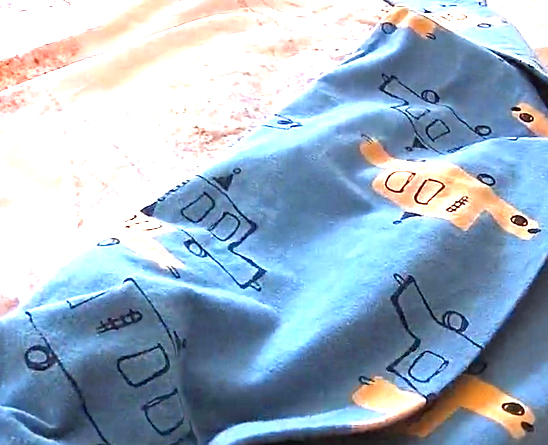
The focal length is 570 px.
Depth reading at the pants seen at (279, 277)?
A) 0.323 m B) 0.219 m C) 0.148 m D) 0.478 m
B
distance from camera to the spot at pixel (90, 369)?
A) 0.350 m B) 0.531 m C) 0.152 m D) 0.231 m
C
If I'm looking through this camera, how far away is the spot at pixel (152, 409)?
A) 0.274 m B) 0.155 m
B
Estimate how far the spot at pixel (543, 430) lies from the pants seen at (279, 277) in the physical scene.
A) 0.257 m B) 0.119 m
B
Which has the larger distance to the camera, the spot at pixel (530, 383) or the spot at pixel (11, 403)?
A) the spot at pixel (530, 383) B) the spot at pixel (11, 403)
A
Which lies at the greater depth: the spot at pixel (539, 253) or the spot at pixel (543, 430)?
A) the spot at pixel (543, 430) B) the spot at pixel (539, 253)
B
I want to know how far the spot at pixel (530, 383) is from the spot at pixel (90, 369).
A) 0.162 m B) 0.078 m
A
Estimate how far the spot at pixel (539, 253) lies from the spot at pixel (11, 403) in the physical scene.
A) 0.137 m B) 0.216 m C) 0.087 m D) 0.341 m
B
